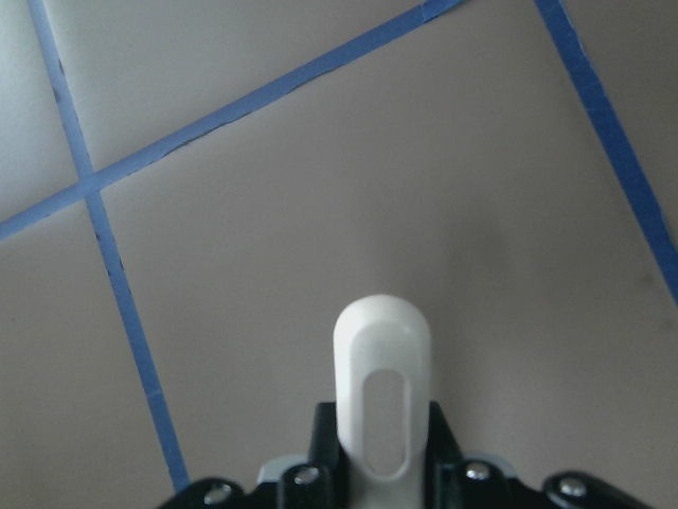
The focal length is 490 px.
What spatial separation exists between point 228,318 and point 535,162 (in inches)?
6.31

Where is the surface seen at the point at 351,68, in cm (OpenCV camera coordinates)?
(0.5, -9.0, 23.6)

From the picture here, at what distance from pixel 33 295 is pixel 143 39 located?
0.505 ft

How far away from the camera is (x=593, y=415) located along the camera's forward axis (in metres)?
0.201

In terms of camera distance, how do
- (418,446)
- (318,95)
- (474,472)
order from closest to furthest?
(474,472), (418,446), (318,95)

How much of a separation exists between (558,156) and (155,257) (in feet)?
0.657

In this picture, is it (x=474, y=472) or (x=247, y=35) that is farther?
(x=247, y=35)

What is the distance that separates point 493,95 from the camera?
219 millimetres

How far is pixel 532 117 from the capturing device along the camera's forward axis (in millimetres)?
214

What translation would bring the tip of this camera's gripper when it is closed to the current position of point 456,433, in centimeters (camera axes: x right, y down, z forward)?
(3.8, 1.9, 5.4)

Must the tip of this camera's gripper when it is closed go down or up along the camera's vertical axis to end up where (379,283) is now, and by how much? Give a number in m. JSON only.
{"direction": "up", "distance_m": 0.045}

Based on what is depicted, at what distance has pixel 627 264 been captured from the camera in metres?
0.201

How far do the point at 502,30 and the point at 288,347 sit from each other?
17.5 centimetres

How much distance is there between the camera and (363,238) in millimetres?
229

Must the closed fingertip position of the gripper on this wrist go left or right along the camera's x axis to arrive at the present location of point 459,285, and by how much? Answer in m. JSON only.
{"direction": "right", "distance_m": 0.040}

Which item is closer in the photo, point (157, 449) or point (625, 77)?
point (625, 77)

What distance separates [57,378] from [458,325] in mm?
215

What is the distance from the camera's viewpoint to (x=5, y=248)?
28.2cm

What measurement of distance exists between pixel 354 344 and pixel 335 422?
0.092 ft

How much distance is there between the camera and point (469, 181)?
219 mm

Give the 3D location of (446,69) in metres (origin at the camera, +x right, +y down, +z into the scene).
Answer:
(0.048, -0.085, 0.225)

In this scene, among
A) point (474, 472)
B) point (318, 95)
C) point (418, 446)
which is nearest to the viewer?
point (474, 472)

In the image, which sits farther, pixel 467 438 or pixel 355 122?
pixel 355 122

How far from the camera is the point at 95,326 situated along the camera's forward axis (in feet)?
0.862

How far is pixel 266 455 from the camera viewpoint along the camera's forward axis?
0.235 metres

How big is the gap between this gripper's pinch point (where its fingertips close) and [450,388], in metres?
0.066

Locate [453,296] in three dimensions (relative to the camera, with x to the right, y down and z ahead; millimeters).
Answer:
(50, 18, 218)
